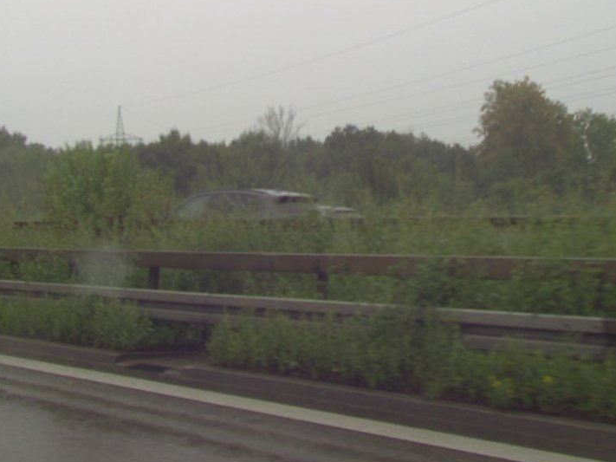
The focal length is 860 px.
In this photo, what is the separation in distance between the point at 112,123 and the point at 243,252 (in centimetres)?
357

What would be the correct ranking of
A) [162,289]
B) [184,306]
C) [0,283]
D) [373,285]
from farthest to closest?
1. [0,283]
2. [162,289]
3. [184,306]
4. [373,285]

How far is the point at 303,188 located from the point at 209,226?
1.46 m

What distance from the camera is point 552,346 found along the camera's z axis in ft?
21.0

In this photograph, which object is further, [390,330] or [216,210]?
[216,210]

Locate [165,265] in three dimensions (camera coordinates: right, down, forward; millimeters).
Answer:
(-1580, 370, 9458)

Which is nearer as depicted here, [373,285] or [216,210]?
[373,285]

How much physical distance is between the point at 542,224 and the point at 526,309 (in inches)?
57.0

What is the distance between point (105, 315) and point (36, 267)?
187 cm

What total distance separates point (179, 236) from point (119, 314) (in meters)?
2.36

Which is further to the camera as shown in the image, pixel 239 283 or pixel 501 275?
pixel 239 283

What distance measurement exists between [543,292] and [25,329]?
6281 mm

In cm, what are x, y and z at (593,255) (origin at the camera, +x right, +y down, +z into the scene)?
(239, 20, 742)

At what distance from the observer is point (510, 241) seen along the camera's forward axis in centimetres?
762

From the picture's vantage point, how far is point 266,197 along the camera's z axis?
10545 millimetres

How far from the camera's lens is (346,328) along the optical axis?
7.57 meters

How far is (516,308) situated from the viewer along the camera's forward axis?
23.1 feet

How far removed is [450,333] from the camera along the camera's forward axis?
691cm

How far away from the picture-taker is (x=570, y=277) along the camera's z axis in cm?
654

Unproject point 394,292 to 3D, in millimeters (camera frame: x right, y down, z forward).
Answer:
(794, 545, 8036)

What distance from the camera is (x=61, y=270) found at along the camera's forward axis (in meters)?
10.5

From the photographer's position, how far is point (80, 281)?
35.3 feet

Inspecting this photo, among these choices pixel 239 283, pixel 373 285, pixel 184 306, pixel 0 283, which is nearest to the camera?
pixel 373 285
